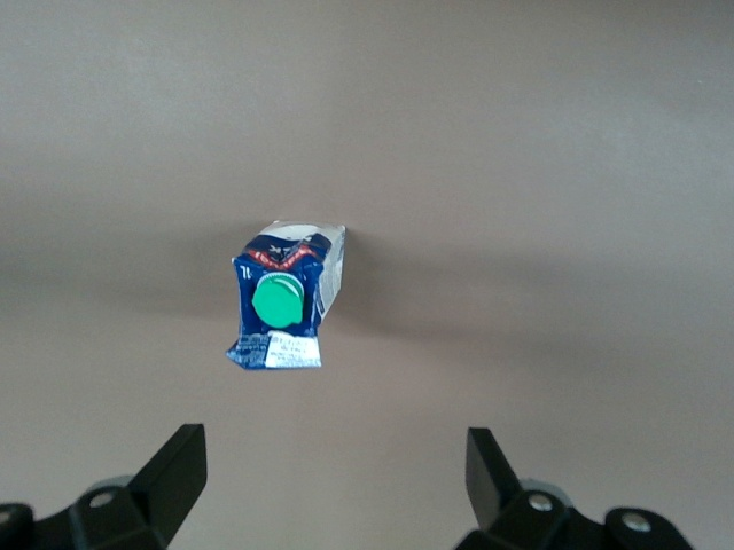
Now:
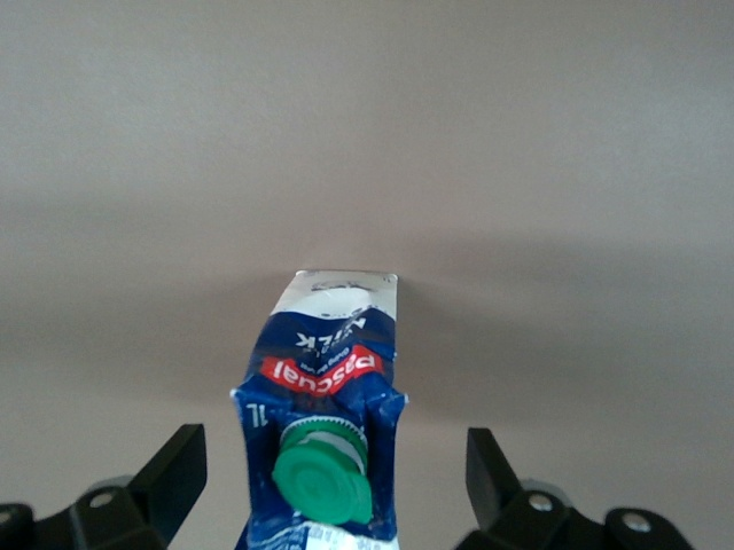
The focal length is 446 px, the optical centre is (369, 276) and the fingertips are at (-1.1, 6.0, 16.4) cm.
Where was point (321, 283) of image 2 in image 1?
[288, 224]
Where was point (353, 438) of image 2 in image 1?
[295, 284]
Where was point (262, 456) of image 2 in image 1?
[247, 293]
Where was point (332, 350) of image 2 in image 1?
[289, 252]
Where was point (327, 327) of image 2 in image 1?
[289, 244]
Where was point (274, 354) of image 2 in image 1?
[256, 250]
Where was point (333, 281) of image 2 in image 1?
[297, 224]
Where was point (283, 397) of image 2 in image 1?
[259, 264]
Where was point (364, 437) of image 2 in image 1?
[301, 285]
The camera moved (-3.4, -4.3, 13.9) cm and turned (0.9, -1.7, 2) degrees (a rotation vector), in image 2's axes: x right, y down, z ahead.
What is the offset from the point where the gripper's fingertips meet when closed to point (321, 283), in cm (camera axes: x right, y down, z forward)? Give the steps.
In image 1: (288, 224)
Lens distortion: small
Without the rotation = (288, 224) rotated by (-0.9, 1.7, -2) degrees = (300, 234)
Disparity in y = 234 - 283 = -49 px
Pixels from centre = 234 - 276 = -42 px
Depth = (focal length × move down - pixels from centre × move ahead) / disparity = (446 × (-4.3) - (-42) × 13.9) / (-49) = (-1917.8 - (-583.8)) / (-49) = -1334 / (-49) = 27.2 cm
Right of the camera = (x - centre x) × depth / focal length = (321 - 369) × 27.2 / 446 = -2.9 cm
Down from the camera = (y - centre y) × depth / focal length = (283 - 276) × 27.2 / 446 = 0.4 cm
Offset = (right, down, depth) - fingertips = (-2.9, 0.4, 27.2) - (-1.1, 6.0, 16.4) = (-1.8, -5.6, 10.8) cm
Between the fingers? no
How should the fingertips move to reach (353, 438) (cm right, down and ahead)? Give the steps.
In image 1: (295, 284)
Lens distortion: small
Without the rotation = (295, 284) rotated by (-0.9, 1.7, -2) degrees = (309, 293)
Disparity in y = 293 - 438 = -145 px
Pixels from centre = 293 - 276 = 17 px
Depth = (focal length × move down - pixels from centre × move ahead) / disparity = (446 × (-4.3) - 17 × 13.9) / (-145) = (-1917.8 - 236.3) / (-145) = -2154.1 / (-145) = 14.9 cm
Right of the camera = (x - centre x) × depth / focal length = (353 - 369) × 14.9 / 446 = -0.5 cm
Down from the camera = (y - centre y) × depth / focal length = (438 - 276) × 14.9 / 446 = 5.4 cm
Offset = (right, down, depth) - fingertips = (-0.5, 5.4, 14.9) - (-1.1, 6.0, 16.4) = (0.6, -0.6, -1.5) cm
Between the fingers? yes
